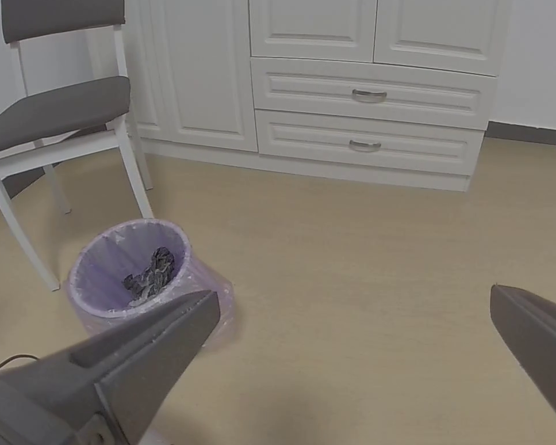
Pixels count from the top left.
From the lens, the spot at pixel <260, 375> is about 60.9 cm away.
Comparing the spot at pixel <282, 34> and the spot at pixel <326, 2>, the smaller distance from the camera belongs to the spot at pixel <326, 2>.
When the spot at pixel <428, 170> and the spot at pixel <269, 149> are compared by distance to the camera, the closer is the spot at pixel <428, 170>.
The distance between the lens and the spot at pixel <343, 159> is 102.4 cm.
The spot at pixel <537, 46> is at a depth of 87.3 cm.
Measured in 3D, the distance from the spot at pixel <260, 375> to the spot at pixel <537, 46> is 165.4 cm.
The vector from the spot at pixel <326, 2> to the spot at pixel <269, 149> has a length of 56.0 cm.
